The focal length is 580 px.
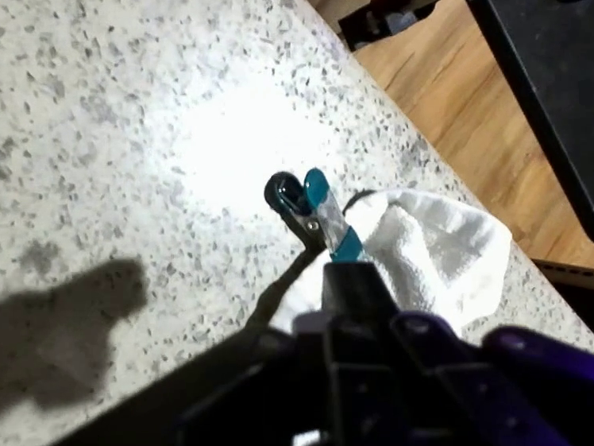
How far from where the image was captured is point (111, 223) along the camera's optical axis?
237 mm

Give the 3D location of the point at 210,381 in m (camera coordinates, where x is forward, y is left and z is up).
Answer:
(0.105, 0.016, -0.029)

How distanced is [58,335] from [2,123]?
0.09 m

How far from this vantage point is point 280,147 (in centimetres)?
27.0

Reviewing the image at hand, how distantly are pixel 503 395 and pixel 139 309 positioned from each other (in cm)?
17.8

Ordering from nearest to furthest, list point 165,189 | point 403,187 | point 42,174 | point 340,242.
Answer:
point 42,174
point 165,189
point 340,242
point 403,187

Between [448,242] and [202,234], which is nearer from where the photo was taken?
[202,234]

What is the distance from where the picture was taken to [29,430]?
0.748 feet

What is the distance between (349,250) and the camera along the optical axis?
0.921ft

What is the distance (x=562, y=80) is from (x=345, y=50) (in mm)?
150

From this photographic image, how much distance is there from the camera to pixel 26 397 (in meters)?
0.23

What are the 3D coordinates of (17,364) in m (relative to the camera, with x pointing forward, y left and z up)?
(0.224, 0.113, -0.057)

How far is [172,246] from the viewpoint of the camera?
0.25 metres

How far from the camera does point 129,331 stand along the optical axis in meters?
0.24

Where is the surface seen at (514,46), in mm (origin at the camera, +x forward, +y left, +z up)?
(340, -120, 98)

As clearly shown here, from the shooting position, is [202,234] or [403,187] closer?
[202,234]

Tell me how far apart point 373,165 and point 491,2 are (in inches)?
4.66

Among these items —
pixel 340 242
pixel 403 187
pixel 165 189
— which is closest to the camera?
pixel 165 189

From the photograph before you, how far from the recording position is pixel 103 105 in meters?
0.23

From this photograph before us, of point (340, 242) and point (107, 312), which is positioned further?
point (340, 242)

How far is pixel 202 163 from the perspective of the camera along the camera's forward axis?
0.831ft

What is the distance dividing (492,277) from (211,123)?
0.15 meters

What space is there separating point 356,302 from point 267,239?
0.433 feet
